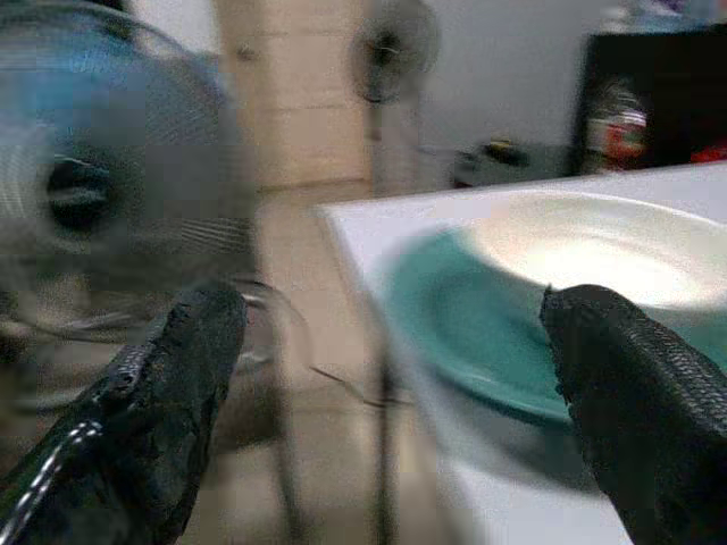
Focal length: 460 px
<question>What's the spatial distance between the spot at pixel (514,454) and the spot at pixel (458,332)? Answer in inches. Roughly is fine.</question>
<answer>4</answer>
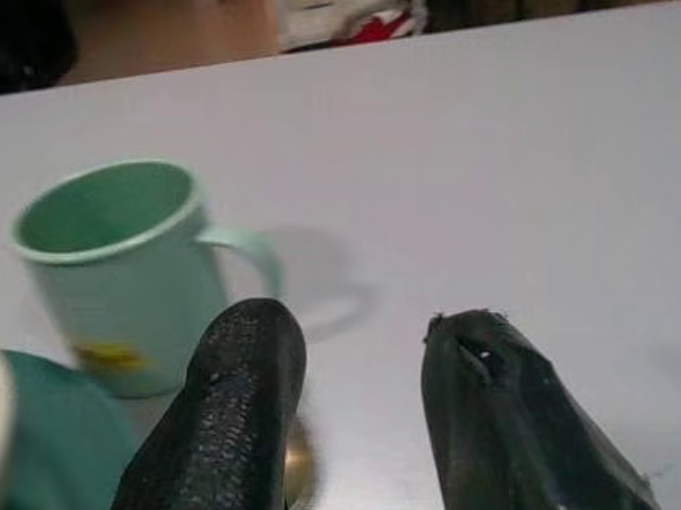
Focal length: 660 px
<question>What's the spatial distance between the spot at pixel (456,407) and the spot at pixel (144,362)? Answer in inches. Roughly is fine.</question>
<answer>8</answer>
